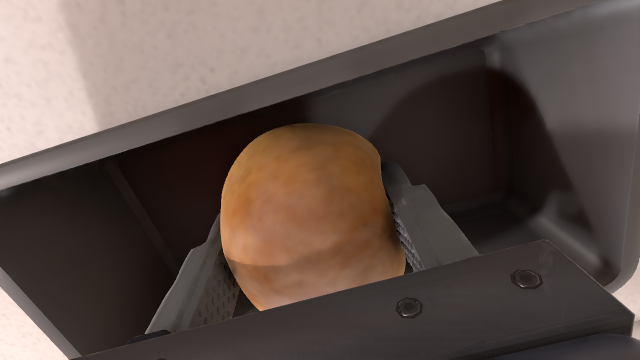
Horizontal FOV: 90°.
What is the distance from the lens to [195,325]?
9.4 centimetres

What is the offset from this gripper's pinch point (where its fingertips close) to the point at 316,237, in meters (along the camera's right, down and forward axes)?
(0.003, 0.008, -0.051)

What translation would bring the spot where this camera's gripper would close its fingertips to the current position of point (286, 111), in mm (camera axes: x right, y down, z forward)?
(-13, -47, 14)

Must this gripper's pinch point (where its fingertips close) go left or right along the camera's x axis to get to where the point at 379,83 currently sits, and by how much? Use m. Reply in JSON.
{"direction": "right", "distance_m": 0.035}

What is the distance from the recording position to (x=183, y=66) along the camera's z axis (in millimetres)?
161

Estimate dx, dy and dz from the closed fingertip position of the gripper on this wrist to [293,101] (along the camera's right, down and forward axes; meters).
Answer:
(-0.010, -0.052, 0.011)

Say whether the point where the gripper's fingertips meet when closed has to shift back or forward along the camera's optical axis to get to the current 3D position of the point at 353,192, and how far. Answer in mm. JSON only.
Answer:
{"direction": "back", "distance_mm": 47}

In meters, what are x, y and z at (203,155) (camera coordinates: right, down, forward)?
(-0.065, -0.014, 0.178)

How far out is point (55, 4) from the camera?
0.486 ft

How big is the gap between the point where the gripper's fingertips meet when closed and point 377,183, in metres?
0.047

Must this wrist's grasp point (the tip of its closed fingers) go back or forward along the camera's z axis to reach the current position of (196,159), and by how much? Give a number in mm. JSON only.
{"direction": "forward", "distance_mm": 24}

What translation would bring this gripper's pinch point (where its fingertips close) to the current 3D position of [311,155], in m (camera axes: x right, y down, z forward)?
(0.001, -0.020, -0.044)

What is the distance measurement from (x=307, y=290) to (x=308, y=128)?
0.193 ft

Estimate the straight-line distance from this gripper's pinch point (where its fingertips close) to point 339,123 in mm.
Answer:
47

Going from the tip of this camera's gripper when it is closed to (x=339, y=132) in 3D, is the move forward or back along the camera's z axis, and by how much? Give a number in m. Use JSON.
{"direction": "back", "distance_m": 0.032}

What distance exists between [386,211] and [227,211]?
5.7cm

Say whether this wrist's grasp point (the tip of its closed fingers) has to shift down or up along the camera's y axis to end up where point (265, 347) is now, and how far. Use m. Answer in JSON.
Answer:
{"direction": "down", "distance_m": 0.020}

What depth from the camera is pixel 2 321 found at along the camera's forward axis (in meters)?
0.227

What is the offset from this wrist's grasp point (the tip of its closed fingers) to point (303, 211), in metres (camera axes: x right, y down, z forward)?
(-0.001, -0.001, -0.051)

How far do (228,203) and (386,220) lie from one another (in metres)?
0.057
